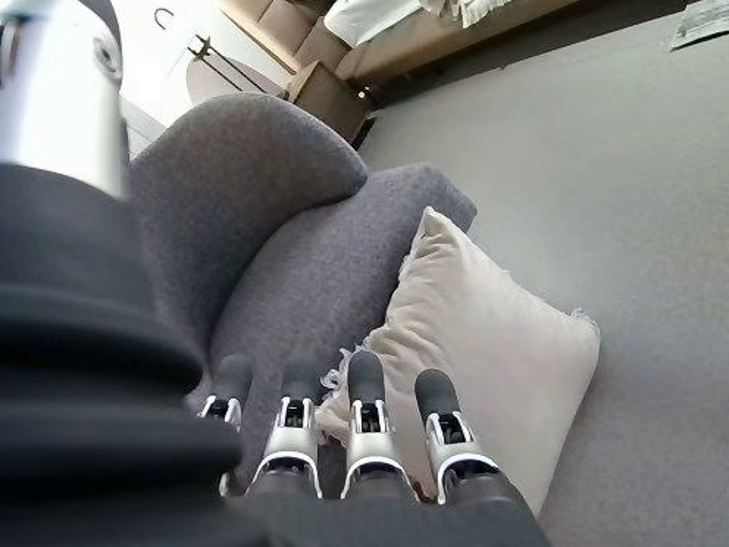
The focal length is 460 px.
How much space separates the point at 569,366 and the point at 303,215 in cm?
67.1

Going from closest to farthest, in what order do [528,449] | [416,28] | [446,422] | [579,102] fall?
[446,422] < [528,449] < [579,102] < [416,28]

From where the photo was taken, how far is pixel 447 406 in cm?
14.5

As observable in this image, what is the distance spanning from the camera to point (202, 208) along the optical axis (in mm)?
1194

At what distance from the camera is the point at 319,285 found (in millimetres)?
849

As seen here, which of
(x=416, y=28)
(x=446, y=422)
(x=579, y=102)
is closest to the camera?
(x=446, y=422)

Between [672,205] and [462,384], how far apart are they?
1.914 ft

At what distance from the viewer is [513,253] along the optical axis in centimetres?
117.6

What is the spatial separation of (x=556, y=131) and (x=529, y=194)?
0.675ft

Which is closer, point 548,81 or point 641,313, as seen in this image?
point 641,313

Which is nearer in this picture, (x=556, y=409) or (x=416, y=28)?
(x=556, y=409)

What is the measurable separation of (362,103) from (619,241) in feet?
5.466

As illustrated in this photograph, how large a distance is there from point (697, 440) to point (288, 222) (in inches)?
35.41

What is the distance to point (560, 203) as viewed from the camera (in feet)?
3.790

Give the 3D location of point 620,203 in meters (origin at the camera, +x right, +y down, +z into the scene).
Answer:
(0.526, -0.148, 1.034)

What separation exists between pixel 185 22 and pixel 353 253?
1.868 meters

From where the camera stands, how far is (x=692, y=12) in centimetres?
116.3

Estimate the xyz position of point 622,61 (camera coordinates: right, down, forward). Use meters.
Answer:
(0.644, -0.542, 1.260)

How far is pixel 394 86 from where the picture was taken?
86.71 inches

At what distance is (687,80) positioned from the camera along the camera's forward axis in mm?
1087

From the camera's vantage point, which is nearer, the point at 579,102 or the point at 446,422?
the point at 446,422

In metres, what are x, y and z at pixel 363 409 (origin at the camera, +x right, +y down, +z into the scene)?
(-0.001, 0.040, 0.138)

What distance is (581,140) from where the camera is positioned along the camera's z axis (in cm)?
122.3
